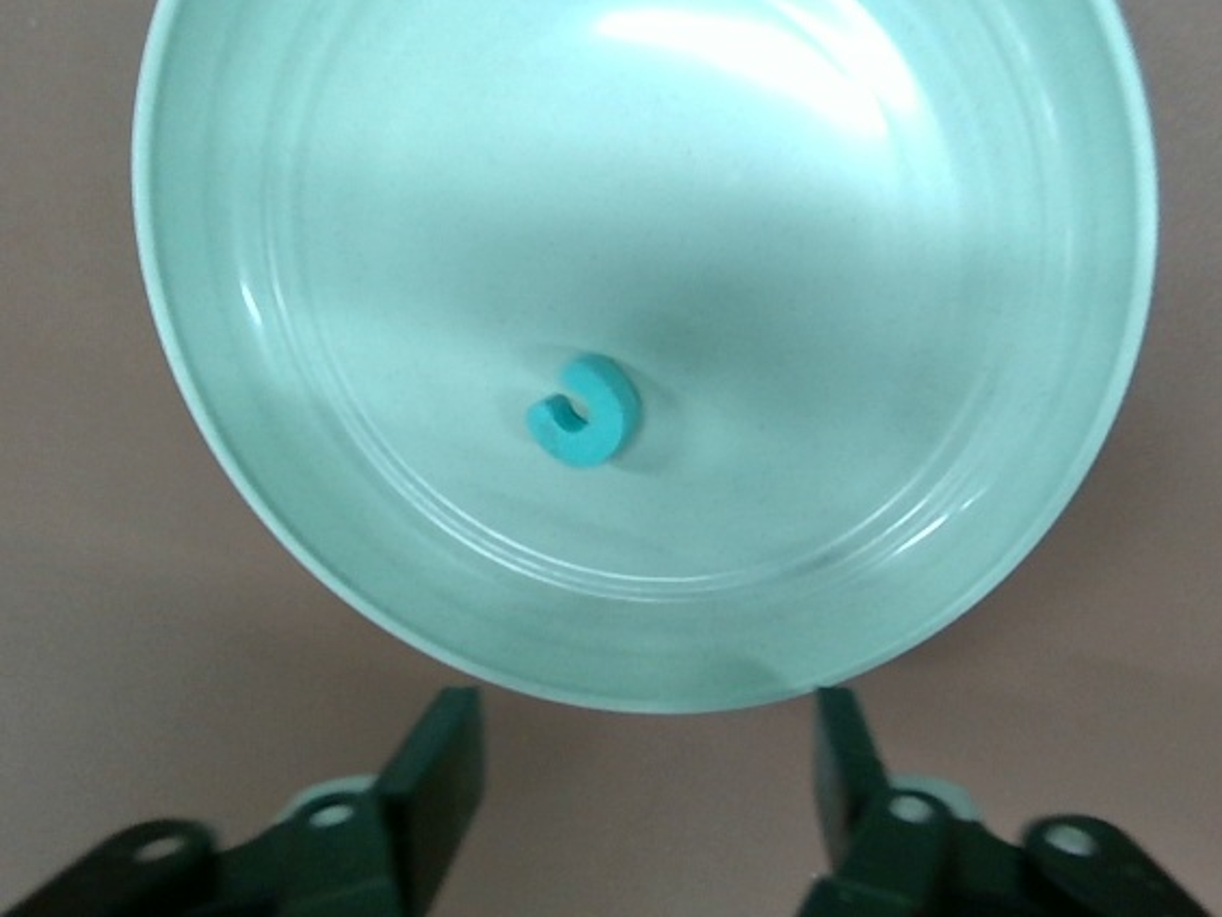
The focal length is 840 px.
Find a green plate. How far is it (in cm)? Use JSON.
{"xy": [327, 139], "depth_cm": 17.4}
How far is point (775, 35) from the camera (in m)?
0.164
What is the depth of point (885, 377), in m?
0.183
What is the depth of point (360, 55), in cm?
16.9
